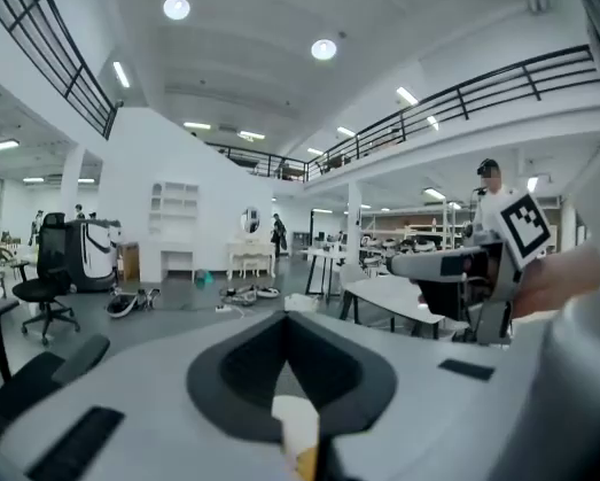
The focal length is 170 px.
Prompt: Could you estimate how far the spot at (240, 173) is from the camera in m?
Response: around 3.60 m

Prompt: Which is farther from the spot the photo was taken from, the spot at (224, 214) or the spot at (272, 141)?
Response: the spot at (272, 141)

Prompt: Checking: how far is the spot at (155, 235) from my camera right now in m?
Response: around 2.69 m

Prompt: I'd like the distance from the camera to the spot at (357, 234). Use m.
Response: around 4.00 m

